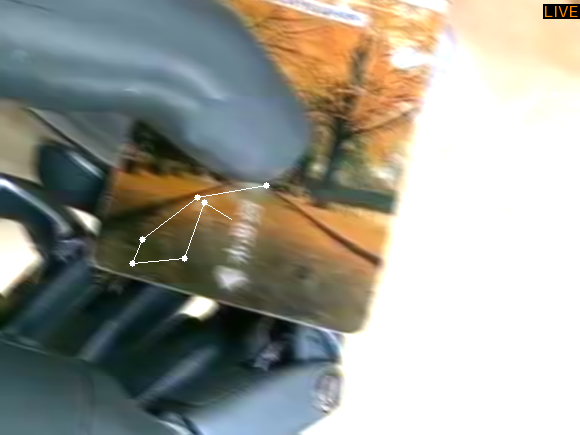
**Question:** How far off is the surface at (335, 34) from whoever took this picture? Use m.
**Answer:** 0.131

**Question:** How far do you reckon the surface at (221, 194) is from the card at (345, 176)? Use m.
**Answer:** 0.025

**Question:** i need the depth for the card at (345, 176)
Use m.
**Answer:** 0.126

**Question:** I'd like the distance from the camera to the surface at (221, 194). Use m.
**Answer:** 0.124

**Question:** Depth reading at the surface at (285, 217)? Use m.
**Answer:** 0.124

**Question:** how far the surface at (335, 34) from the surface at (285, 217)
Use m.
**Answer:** 0.040

